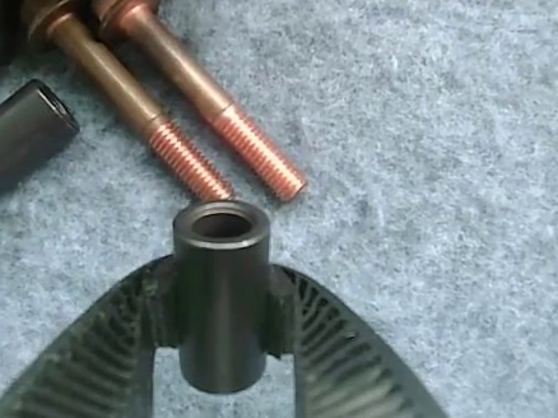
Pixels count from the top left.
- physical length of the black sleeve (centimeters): 3.8
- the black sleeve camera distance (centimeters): 10.5
